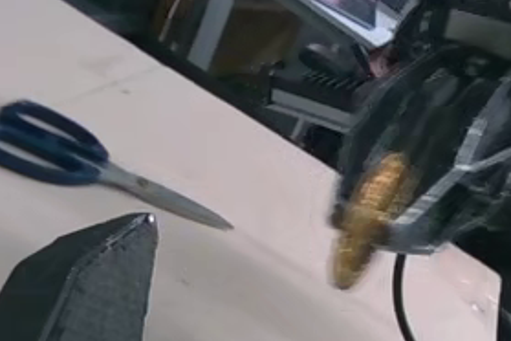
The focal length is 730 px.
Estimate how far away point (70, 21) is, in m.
0.690
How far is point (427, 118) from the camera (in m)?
0.143
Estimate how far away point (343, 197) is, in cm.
12.8
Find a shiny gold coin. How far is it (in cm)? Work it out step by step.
Position in the image: (378, 202)
Edge pixels: (332, 274), (405, 160)
Apparent size = sqrt((405 - 332)^2 + (274 - 160)^2) = 135 px
Actual size ≈ 2.4 cm
Distance from the camera = focal length * actual size / apparent size = 730 * 2.4 / 135 = 13.0 cm
